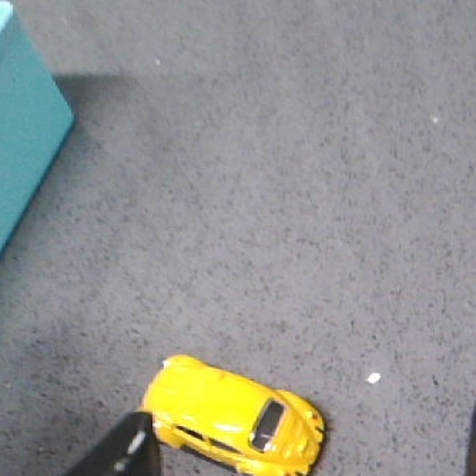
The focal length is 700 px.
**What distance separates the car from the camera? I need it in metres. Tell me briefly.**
The car sits 0.345 m from the camera.

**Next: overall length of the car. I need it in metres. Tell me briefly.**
Measured end to end, the car is approximately 0.098 m.

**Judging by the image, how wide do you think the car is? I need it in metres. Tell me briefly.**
The true width of the car is 0.046 m.

